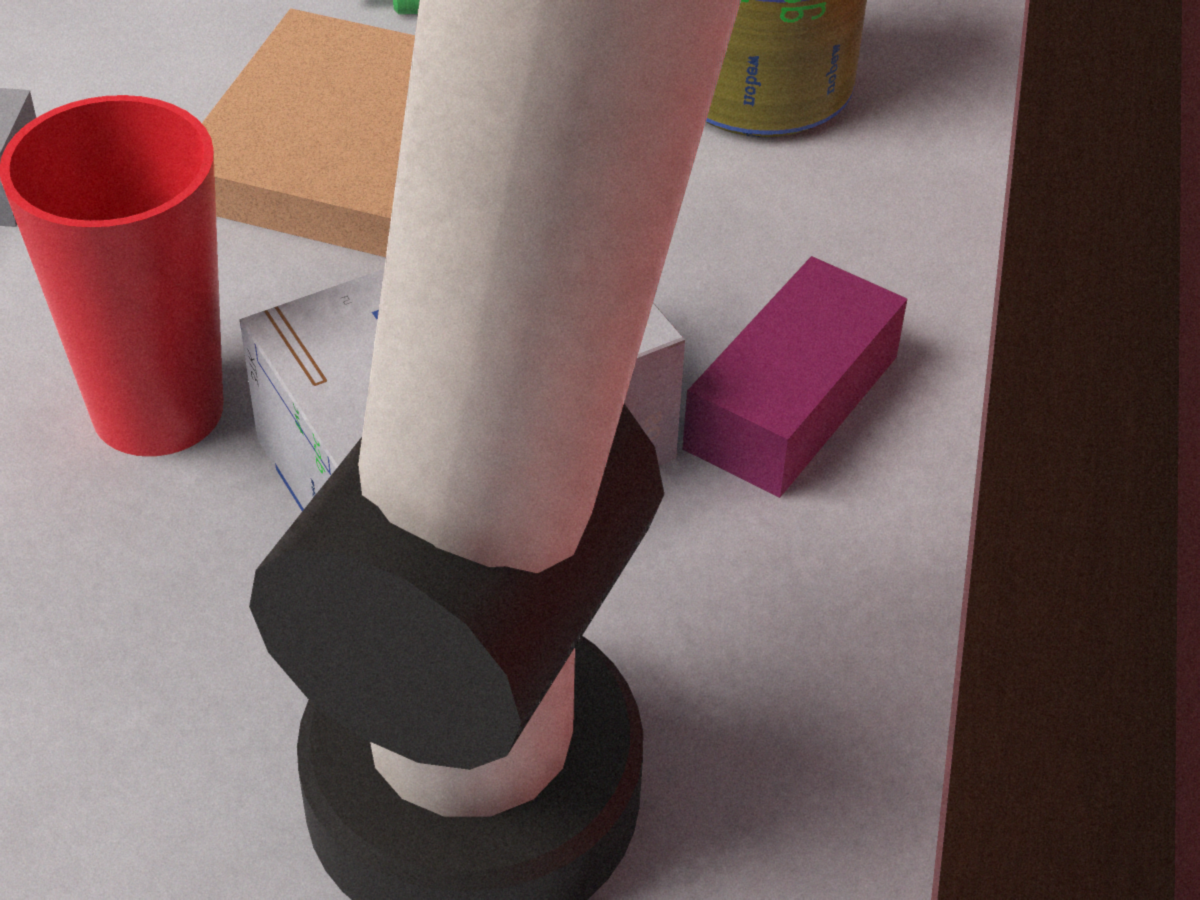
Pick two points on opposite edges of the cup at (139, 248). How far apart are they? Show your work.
Real span ≈ 12.3 cm
Opposite edges: (83, 99), (208, 433)
Span in the image = sqrt((208 - 83)^2 + (433 - 99)^2) = 357 px
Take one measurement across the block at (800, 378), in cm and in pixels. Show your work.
Real span ≈ 4.8 cm
Opposite edges: (742, 330), (846, 416)
Span in the image = sqrt((846 - 742)^2 + (416 - 330)^2) = 135 px
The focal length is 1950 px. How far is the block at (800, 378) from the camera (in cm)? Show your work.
Distance from the camera = focal length * real span / span in the image = 1950 * 4.8 / 135 = 69.3 cm
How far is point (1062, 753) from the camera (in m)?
1.459
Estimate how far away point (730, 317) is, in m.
0.736
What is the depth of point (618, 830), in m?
0.554
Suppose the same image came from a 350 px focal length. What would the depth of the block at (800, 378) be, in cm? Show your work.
Distance from the camera = focal length * real span / span in the image = 350 * 4.8 / 135 = 12.4 cm
